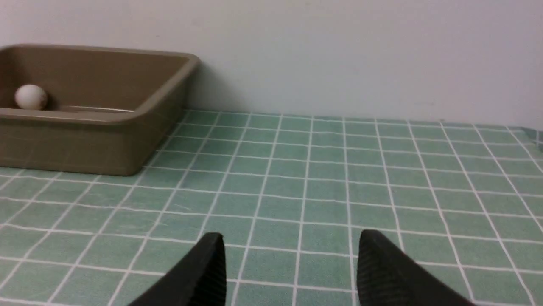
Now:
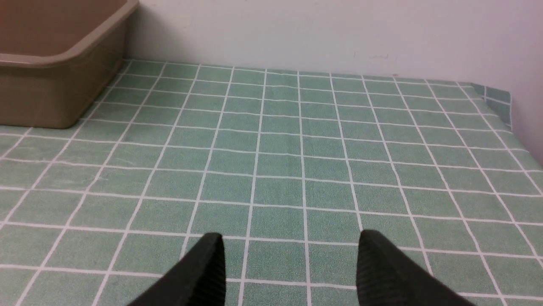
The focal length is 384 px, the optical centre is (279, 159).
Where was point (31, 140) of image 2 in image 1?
[99, 187]
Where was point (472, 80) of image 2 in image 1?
[523, 125]
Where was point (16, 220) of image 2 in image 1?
[85, 263]
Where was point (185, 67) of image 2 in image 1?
[237, 116]
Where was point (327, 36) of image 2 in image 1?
[372, 84]
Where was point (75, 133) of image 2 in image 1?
[138, 180]
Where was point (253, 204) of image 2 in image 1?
[300, 251]
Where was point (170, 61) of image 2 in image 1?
[224, 111]
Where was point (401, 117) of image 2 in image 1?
[448, 162]
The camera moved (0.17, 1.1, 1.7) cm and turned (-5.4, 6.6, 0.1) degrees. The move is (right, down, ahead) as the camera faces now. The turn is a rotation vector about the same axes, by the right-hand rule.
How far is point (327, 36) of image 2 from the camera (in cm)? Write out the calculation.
In image 1: (372, 84)
Lens distortion: small
With the camera's turn undone = (372, 84) rotated by (5.4, -6.6, -0.1) degrees = (328, 47)
Parallax in y = 47 - 36 = 11 px
Pixels from centre = 47 - 159 = -112 px
Depth = (focal length × move down - pixels from centre × move ahead) / parallax = (384 × 1.1 - (-112) × 1.7) / 11 = (422.4 - (-190.4)) / 11 = 612.8 / 11 = 55.7 cm
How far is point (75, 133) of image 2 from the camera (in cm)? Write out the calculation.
In image 1: (138, 180)
Lens distortion: small
With the camera's turn undone = (138, 180) rotated by (5.4, -6.6, -0.1) degrees = (85, 144)
Parallax in y = 144 - 133 = 11 px
Pixels from centre = 144 - 159 = -15 px
Depth = (focal length × move down - pixels from centre × move ahead) / parallax = (384 × 1.1 - (-15) × 1.7) / 11 = (422.4 - (-25.5)) / 11 = 447.9 / 11 = 40.7 cm
